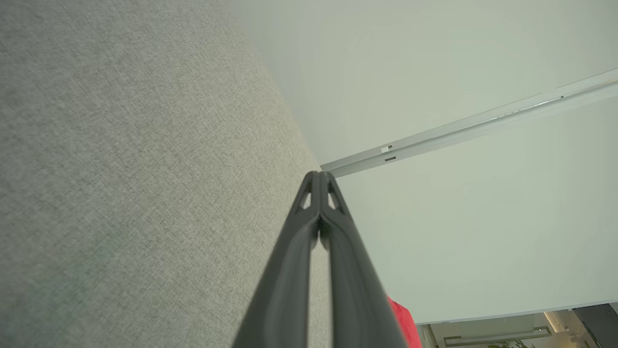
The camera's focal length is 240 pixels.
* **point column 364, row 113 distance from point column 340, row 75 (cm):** 13.5
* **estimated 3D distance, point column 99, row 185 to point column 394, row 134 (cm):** 71.9
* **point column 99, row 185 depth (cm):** 12.7
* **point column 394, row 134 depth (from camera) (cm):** 72.7
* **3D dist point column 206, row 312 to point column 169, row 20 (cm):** 25.0
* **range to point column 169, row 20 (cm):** 21.0
